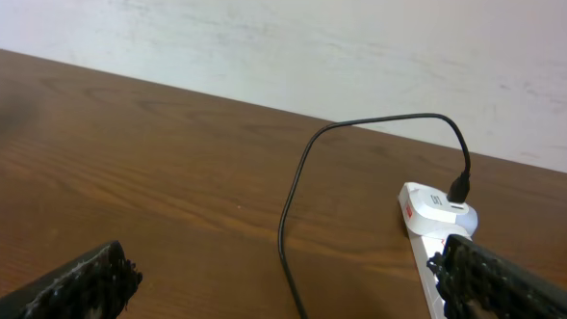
- How far is point [348, 116] away from point [41, 93]?
A: 0.157m
B: 0.083m
C: 0.295m
D: 0.556m
- D
- What's the as-the-crow-flies distance from point [256, 60] to point [245, 154]?
A: 0.219m
B: 0.091m
C: 0.058m
D: 0.141m
- A
- Can you tell how far point [368, 37] is from the camera?
A: 0.535m
B: 0.305m
- A
- How far from the camera would you say point [41, 93] is?
A: 0.528m
B: 0.327m
C: 0.203m
- A
- How far away from the viewer does point [256, 60] sit?
A: 0.585m
B: 0.939m
- A
- What distance is point [301, 128] from the camera at?
A: 0.562m
B: 0.312m
- A
- Tell me which of point [100, 224] and point [348, 116] sits nearer to the lens.
A: point [100, 224]
B: point [348, 116]
- A
